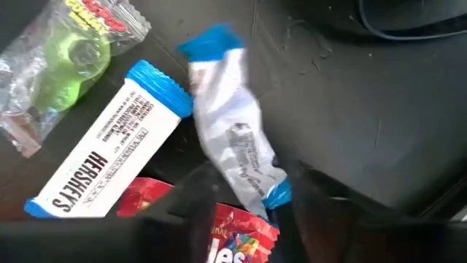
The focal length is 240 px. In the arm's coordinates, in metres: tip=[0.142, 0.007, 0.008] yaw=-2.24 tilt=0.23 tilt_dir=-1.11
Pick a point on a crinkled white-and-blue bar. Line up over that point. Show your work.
Crinkled white-and-blue bar: pixel (233, 149)
Going straight down, the gripper lands at: (255, 170)
Error right in the image ≈ -0.011 m
Error up in the image ≈ 0.011 m
Image right, in the arm's axes = (cos(yaw), sin(yaw)) = (cos(-2.24), sin(-2.24)) = (-0.620, -0.784)
Image up, in the arm's axes = (-sin(yaw), cos(yaw)) = (0.784, -0.620)
Move = error right × image right + error up × image up = -0.011 × (-0.620, -0.784) + 0.011 × (0.784, -0.620) = (0.015, 0.002) m
New position = tip + move = (0.142, 0.007) + (0.015, 0.002) = (0.157, 0.009) m
Distance to move = √(0.015² + 0.002²) = 0.015 m
Lined up to begin with (within 0.02 m)? 0.015 < 0.02, so yes
